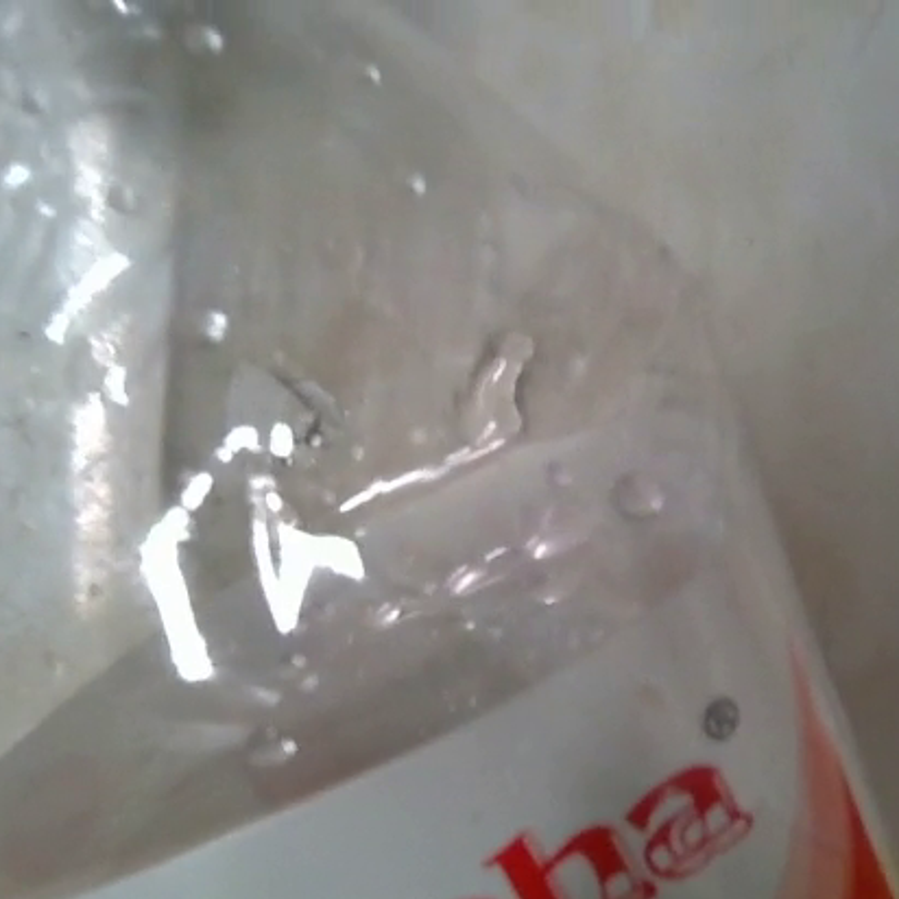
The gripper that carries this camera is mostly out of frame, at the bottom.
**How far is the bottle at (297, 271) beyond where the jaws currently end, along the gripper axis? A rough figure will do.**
roughly 24 mm

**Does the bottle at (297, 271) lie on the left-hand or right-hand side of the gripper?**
left

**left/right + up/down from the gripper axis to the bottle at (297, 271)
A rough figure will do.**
left by 30 mm and up by 58 mm

